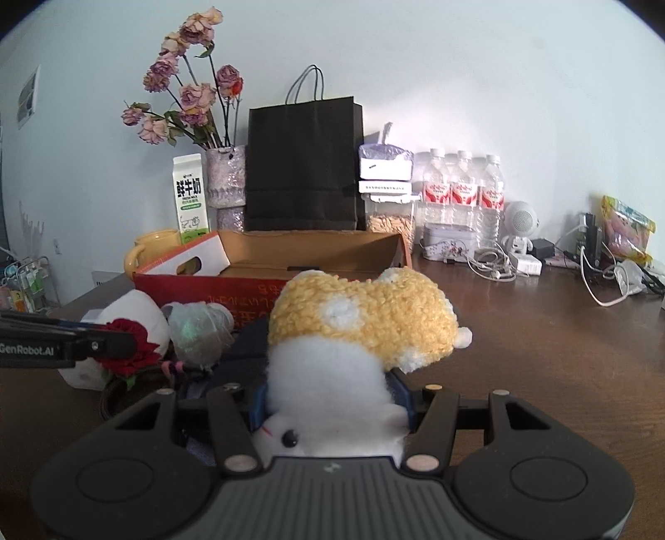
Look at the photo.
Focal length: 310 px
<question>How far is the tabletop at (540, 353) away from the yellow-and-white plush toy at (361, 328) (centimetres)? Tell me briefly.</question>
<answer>Just about 27.4 cm.</answer>
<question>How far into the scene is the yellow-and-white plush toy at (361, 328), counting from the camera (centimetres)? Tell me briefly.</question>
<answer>Roughly 12.7 cm from the viewpoint.</answer>
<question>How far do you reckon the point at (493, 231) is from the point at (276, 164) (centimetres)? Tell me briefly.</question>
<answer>Straight line: 50.7 cm.</answer>
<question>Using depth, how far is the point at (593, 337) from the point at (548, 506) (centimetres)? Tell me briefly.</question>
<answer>It comes to 40.8 cm.</answer>
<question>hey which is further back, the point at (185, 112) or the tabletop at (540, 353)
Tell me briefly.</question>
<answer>My answer is the point at (185, 112).</answer>
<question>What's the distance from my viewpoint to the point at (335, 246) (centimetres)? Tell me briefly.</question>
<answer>I'd say 50.2 cm.</answer>
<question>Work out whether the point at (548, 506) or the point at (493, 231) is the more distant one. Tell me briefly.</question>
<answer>Farther: the point at (493, 231)</answer>
